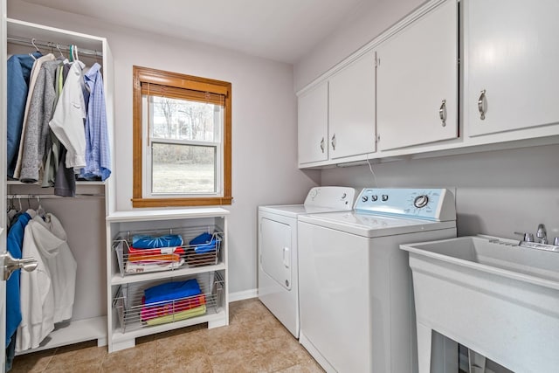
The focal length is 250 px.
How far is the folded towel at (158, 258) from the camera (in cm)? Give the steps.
Opposite edges: (128, 258), (181, 257)
Real size ≈ 39.1 cm
Size in the image = √((181 − 128)² + (258 − 257)²) = 53 px
Depth = focal length × real size / size in the image = 250 × 39.1 / 53 = 184.4 cm
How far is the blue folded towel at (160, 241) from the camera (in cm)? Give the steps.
Opposite edges: (131, 242), (183, 241)
Real size ≈ 39.0 cm
Size in the image = √((183 − 131)² + (242 − 241)²) = 52 px
Depth = focal length × real size / size in the image = 250 × 39.0 / 52 = 187.5 cm
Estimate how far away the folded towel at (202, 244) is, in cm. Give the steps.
Opposite edges: (189, 243), (218, 243)
Real size ≈ 24.2 cm
Size in the image = 218 − 189 = 29 px
Depth = focal length × real size / size in the image = 250 × 24.2 / 29 = 208.6 cm
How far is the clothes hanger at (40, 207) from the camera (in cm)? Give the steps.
Opposite edges: (37, 195), (44, 218)
Real size ≈ 16.9 cm
Size in the image = √((44 − 37)² + (218 − 195)²) = 24 px
Depth = focal length × real size / size in the image = 250 × 16.9 / 24 = 176.0 cm
